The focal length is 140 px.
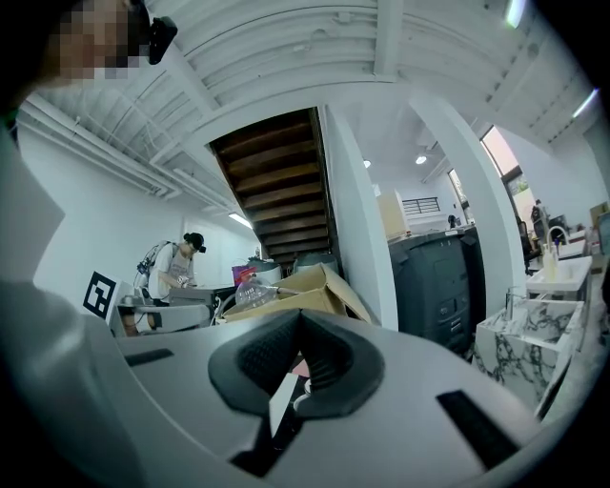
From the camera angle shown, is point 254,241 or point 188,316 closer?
point 188,316

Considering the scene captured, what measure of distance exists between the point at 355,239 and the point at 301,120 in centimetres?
139.5

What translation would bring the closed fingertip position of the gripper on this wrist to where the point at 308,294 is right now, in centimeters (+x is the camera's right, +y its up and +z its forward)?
(2.5, -14.9, 41.5)

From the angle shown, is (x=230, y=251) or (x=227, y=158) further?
(x=230, y=251)

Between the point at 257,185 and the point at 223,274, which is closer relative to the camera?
the point at 257,185

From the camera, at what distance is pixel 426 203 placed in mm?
5520

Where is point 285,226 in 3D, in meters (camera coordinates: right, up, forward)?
(-0.304, 0.234, 2.390)

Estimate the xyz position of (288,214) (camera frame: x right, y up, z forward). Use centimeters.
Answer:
(-23.3, 38.7, 216.3)

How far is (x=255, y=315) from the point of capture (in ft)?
1.90

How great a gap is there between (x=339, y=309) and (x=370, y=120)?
5246mm

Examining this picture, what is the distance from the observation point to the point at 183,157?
5.040ft

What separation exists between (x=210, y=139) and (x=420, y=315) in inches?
94.95

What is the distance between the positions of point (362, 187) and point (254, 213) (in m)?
1.84

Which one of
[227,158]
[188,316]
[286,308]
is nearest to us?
[188,316]

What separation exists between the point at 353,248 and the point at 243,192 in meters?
1.64

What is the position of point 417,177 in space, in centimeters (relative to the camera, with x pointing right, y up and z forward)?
(550.7, 301.9, 555.5)

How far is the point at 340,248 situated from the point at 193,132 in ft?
8.66

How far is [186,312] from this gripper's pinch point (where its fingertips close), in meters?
0.17

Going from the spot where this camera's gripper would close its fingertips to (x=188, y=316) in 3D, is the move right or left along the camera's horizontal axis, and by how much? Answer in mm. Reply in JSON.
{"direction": "left", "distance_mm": 153}

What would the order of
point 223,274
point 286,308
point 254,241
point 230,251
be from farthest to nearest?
1. point 254,241
2. point 230,251
3. point 223,274
4. point 286,308

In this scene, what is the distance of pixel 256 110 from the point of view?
1.04 metres

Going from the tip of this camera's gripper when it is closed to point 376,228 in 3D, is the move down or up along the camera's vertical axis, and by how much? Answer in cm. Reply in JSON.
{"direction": "up", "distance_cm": 12.1}

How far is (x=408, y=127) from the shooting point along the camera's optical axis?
3.43 meters

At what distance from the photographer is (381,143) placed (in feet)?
14.13

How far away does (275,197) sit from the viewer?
198.1 centimetres

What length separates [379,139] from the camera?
414.3cm

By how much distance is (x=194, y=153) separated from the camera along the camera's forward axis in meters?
1.37
